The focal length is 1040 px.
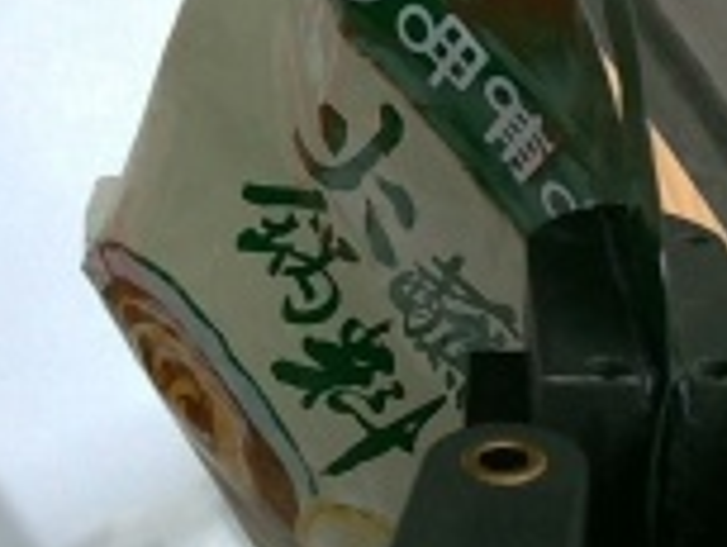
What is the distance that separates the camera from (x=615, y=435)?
3.05 inches

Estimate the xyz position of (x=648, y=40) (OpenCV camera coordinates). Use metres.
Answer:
(0.418, -0.342, 1.460)

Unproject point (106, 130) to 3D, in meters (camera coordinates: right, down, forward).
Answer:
(-0.089, -0.051, 0.383)

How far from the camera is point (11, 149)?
14.44 inches

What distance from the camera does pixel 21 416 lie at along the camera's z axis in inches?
13.26

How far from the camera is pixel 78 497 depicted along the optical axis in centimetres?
33.4

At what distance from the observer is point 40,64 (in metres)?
0.383

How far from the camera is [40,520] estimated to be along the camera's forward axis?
32.8cm

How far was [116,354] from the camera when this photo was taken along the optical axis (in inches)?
13.96

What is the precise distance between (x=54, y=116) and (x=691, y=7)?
1353 millimetres

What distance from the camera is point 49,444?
0.337 m

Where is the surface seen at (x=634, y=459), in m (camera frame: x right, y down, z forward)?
(0.021, 0.014, 0.077)

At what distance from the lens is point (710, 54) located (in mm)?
1505
